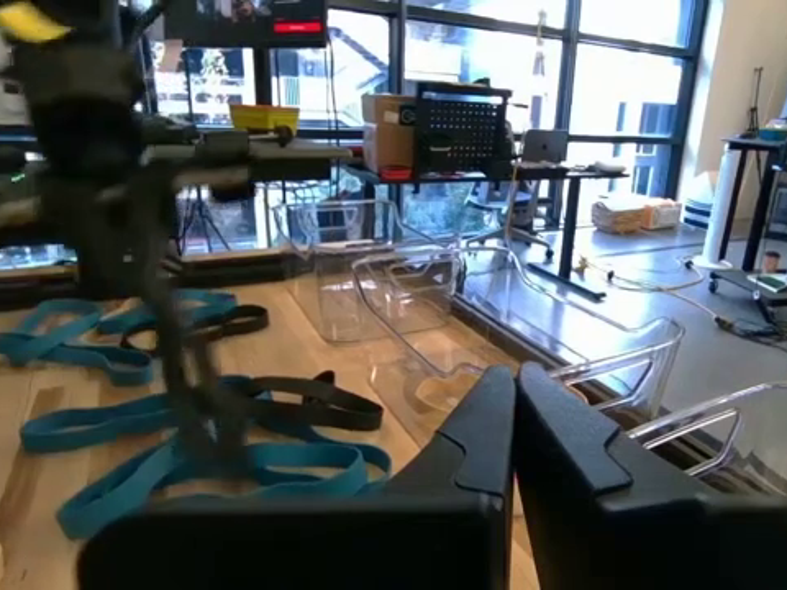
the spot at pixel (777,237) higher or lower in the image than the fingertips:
higher
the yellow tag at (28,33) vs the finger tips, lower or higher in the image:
higher
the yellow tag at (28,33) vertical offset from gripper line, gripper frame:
up 88 mm
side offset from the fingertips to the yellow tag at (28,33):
left 245 mm
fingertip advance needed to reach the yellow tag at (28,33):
216 mm
